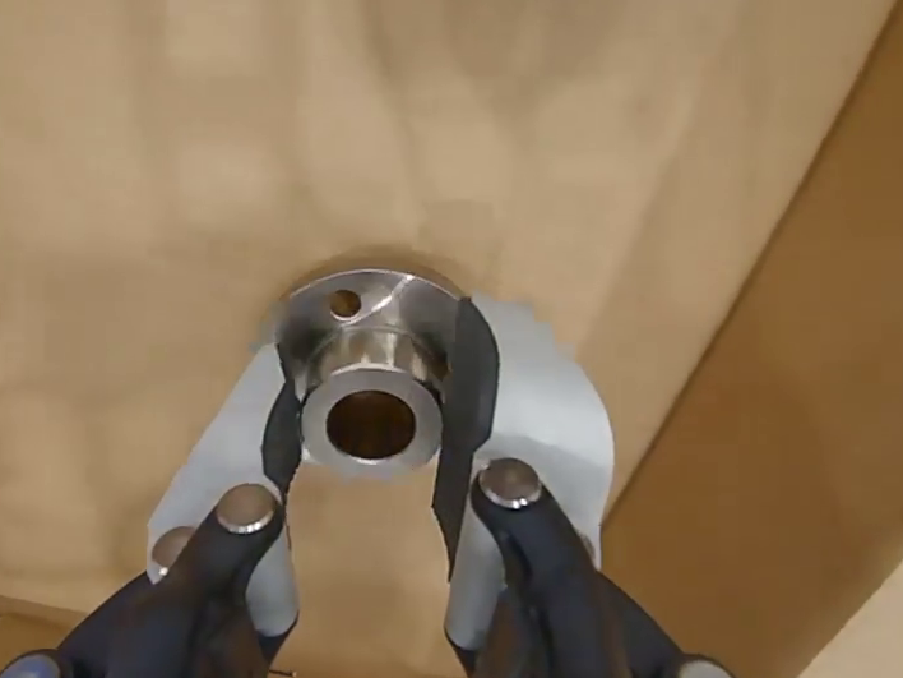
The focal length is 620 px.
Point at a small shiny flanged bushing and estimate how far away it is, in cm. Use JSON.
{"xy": [364, 415], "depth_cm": 13.6}
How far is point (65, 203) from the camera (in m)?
0.14
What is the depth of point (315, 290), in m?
0.13
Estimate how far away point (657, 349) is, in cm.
15.9
